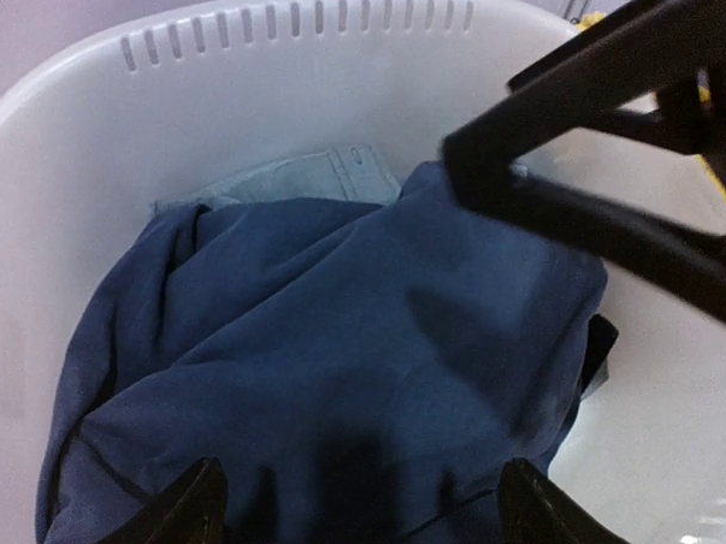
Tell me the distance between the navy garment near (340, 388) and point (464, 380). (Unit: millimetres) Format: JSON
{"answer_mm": 49}
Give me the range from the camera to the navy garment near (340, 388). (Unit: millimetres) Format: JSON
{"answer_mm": 143}
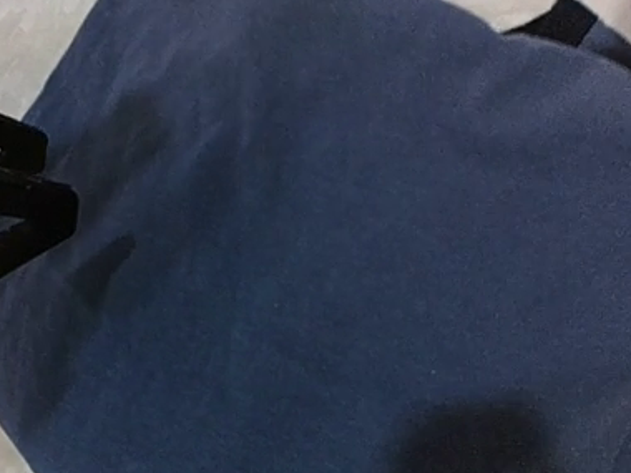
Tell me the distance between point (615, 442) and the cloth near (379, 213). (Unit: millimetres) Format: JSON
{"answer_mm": 90}
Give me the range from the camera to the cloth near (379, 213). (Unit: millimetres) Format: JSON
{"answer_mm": 161}
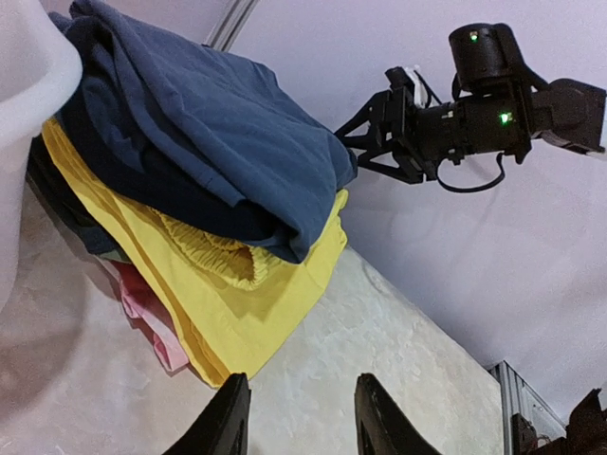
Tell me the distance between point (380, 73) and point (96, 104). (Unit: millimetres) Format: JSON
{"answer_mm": 378}
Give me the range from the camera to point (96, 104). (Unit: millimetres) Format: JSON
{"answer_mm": 139}
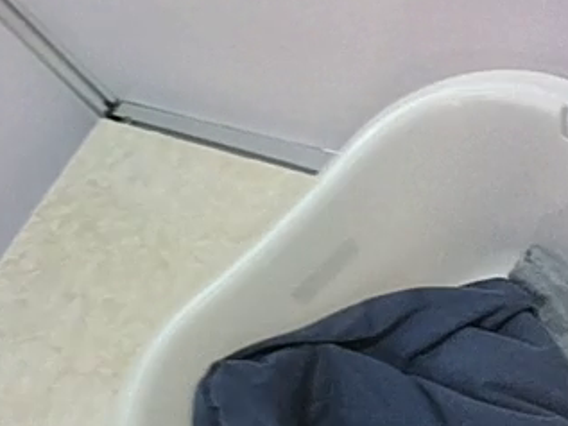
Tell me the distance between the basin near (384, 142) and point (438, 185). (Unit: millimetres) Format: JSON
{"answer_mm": 41}
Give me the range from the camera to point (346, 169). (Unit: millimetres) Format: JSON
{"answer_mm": 309}
